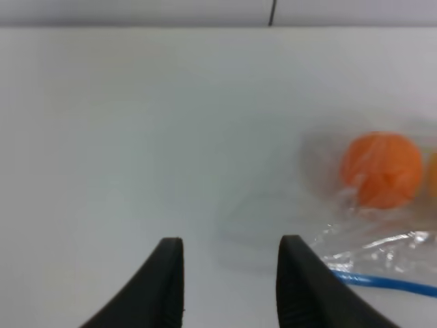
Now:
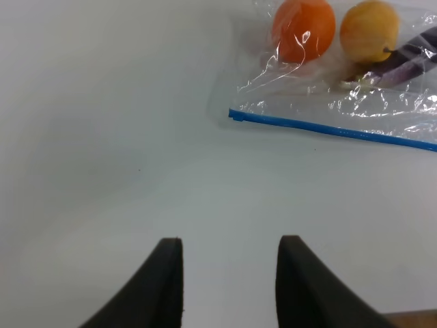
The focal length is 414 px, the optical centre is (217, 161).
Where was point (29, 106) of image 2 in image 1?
out of view
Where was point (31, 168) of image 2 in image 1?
out of view
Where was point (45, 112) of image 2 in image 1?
out of view
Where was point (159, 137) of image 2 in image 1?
out of view
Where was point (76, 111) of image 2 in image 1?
out of view
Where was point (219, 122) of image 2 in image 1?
out of view
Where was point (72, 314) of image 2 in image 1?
out of view
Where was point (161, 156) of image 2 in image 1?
out of view
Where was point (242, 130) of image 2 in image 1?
out of view
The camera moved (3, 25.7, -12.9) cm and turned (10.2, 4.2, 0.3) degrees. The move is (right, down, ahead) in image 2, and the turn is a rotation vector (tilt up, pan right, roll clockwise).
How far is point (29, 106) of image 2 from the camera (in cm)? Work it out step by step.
Same point in image 1: out of view, so can't triangulate
Estimated depth ≈ 40.0 cm
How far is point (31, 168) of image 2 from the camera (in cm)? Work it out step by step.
Same point in image 1: out of view, so can't triangulate
Estimated depth ≈ 37.9 cm
